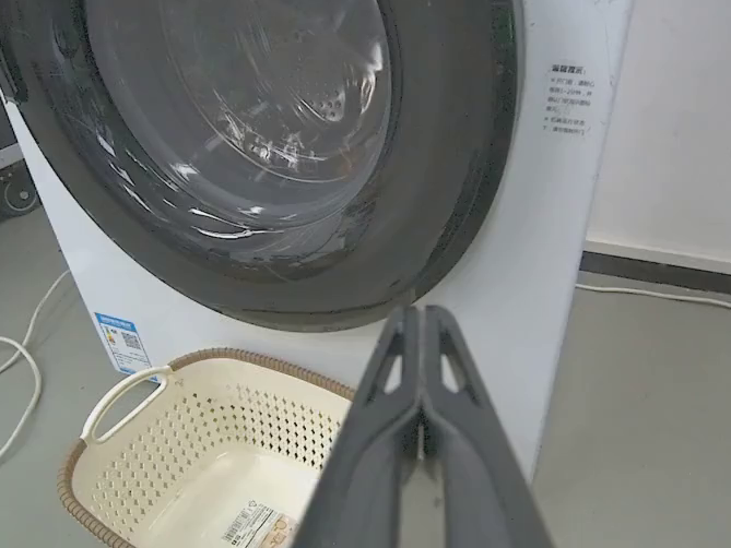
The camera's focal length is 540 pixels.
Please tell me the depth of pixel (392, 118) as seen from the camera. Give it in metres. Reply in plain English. Pixel (392, 118) lies at roughly 0.408 m from the camera.
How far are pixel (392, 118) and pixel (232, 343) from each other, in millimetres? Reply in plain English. The vector from pixel (392, 118) to pixel (232, 343) has a length of 379 mm.
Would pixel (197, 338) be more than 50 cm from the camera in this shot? yes
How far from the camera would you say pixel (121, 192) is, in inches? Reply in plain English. The z-distance from the camera to pixel (121, 192) is 22.3 in.
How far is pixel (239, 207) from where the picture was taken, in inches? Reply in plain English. Looking through the camera, pixel (239, 207) is about 22.4 in away.
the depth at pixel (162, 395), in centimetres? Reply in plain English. Relative to the camera, pixel (162, 395) sits at a depth of 63.4 cm.
